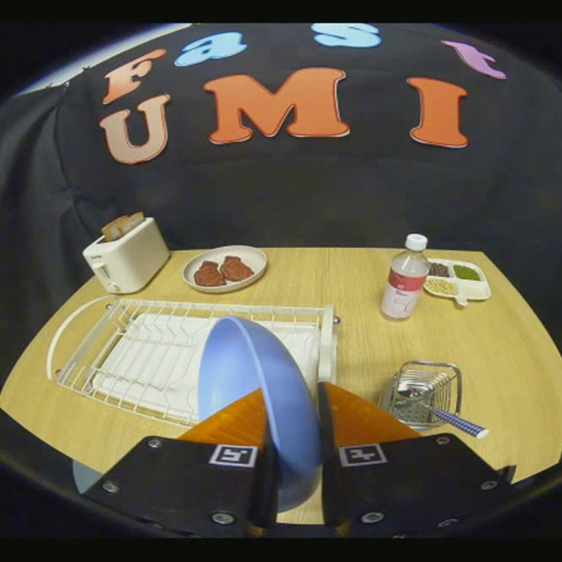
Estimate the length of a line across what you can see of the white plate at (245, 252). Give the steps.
Actual size ≈ 20.0 cm
Opposite edges: (184, 279), (267, 258)
Size in the image = √((267 − 184)² + (279 − 258)²) = 86 px
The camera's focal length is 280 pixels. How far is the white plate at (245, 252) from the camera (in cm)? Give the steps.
Distance = focal length × actual size ÷ size in the image = 280 × 20.0 ÷ 86 = 65.1 cm
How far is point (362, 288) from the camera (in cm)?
55.1
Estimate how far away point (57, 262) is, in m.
0.755
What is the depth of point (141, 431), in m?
0.316
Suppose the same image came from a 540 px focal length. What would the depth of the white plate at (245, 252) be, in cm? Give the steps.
Distance = focal length × actual size ÷ size in the image = 540 × 20.0 ÷ 86 = 125.6 cm
